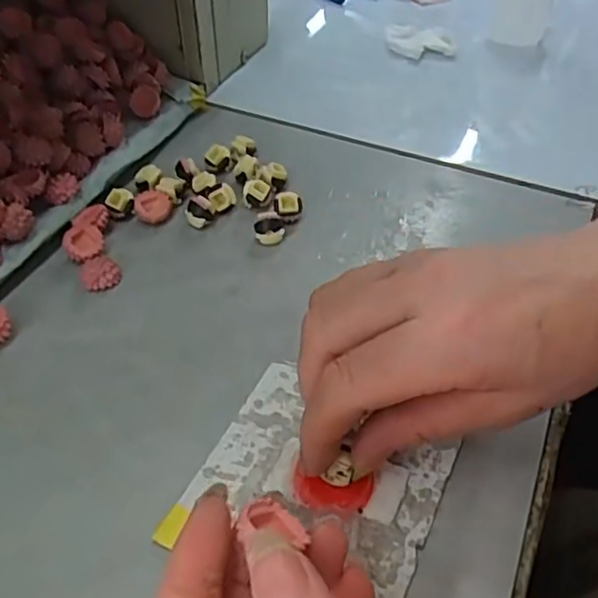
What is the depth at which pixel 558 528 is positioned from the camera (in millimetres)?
422

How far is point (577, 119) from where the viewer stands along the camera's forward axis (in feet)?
1.401

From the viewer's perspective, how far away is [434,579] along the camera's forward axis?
0.220m

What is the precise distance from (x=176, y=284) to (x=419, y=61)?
0.286 m

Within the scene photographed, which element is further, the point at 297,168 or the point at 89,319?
the point at 297,168

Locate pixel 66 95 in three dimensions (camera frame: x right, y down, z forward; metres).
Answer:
(-0.142, -0.124, 0.378)

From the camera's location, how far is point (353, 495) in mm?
236

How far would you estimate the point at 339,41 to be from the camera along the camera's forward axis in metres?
0.515

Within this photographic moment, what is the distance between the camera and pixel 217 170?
1.249 feet

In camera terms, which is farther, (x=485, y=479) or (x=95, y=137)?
(x=95, y=137)

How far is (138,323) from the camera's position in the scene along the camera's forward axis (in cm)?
30.4

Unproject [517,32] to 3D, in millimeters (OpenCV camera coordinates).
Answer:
(181, -220, 511)

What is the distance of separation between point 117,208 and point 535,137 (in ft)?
0.919

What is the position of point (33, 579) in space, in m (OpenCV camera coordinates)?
(-0.095, 0.101, 0.222)

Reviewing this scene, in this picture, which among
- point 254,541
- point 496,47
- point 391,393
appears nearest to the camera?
point 254,541

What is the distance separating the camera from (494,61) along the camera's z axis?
19.02 inches

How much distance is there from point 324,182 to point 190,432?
0.192 metres

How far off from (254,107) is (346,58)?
104 mm

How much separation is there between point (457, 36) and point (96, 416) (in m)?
0.408

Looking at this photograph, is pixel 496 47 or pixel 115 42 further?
pixel 496 47

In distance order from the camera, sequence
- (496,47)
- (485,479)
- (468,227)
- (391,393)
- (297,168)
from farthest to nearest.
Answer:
(496,47), (297,168), (468,227), (485,479), (391,393)

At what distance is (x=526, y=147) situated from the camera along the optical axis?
16.36 inches

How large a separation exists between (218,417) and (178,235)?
4.84 inches
